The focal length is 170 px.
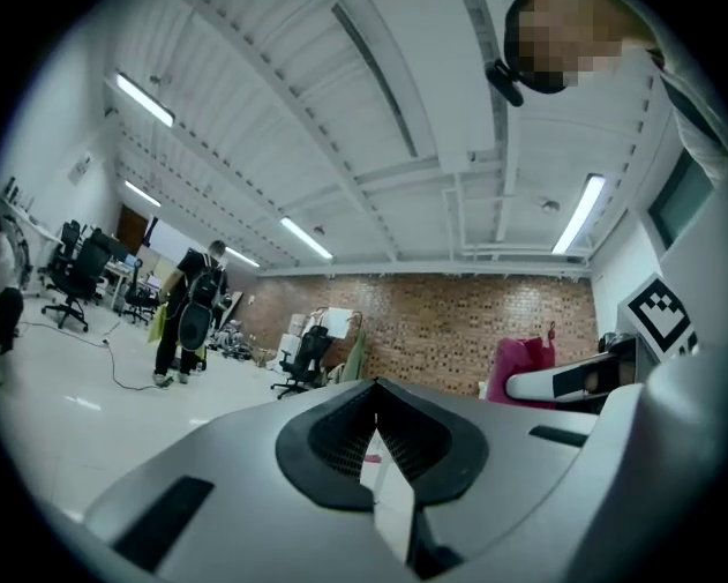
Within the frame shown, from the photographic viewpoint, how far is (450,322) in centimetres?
240.8

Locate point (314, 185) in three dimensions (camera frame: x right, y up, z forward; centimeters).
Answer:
(-71.8, 151.7, 222.6)

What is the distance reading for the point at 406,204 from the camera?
220.7 centimetres

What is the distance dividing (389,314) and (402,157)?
7.548 ft

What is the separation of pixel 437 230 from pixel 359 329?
1.987 meters

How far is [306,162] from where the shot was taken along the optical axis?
1.868 meters

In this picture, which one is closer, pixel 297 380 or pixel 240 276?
pixel 297 380

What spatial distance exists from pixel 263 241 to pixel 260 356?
286.1cm

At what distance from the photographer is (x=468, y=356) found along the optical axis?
2103 millimetres

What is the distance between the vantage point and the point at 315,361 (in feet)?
7.767

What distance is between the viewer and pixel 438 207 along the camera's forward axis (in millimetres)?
2074

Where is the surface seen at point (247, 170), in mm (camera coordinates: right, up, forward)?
(-1795, 1846, 2074)

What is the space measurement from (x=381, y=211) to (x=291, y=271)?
138.91 inches

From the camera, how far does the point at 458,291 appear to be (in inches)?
99.44

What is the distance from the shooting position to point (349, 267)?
383.6 cm

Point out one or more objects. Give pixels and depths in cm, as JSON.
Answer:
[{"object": "cloth", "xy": [516, 365], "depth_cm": 12.8}]

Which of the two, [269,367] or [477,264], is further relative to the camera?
[269,367]
